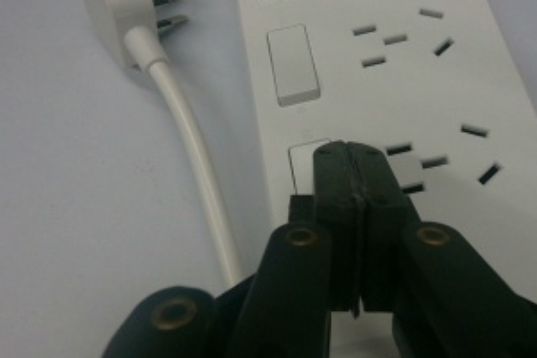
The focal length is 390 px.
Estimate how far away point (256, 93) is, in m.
0.130
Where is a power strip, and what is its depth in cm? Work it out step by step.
Pixel: (382, 67)
Edges: (260, 138), (528, 98)
Apparent size = sqrt((528 - 260)^2 + (138 - 98)^2) = 271 px
Real size: about 8.3 cm
Distance = focal length * real size / apparent size = 390 * 8.3 / 271 = 11.9 cm
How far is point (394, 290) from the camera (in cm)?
7.6
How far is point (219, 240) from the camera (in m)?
0.125
